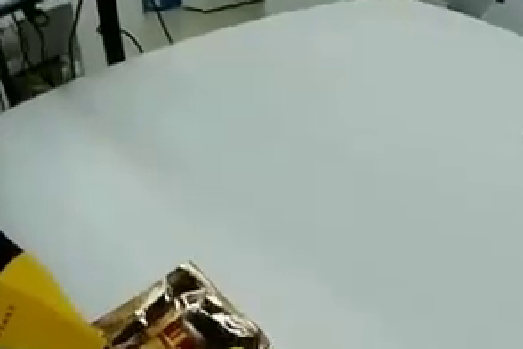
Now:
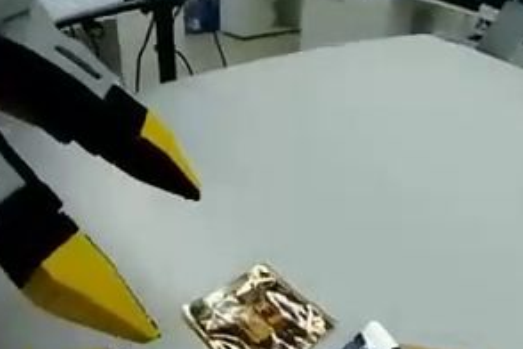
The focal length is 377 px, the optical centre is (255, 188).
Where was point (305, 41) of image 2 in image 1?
[267, 9]
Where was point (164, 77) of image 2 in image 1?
[111, 59]
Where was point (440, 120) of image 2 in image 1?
[415, 87]
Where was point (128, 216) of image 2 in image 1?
[52, 237]
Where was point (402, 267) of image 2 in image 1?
[379, 283]
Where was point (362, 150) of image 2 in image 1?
[325, 130]
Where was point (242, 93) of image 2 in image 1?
[188, 72]
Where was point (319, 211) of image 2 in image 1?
[274, 213]
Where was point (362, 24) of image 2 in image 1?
out of view
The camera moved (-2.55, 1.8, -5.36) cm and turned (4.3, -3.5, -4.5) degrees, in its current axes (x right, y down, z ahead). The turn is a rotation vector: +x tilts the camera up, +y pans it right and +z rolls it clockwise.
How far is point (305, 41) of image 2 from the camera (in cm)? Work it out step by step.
Match in image 1: (267, 9)
Lens distortion: too large to triangulate
Depth by eye ~ 287.6 cm
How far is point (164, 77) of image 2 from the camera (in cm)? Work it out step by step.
Match in image 1: (111, 59)
Lens distortion: too large to triangulate
Depth by eye ~ 71.7 cm
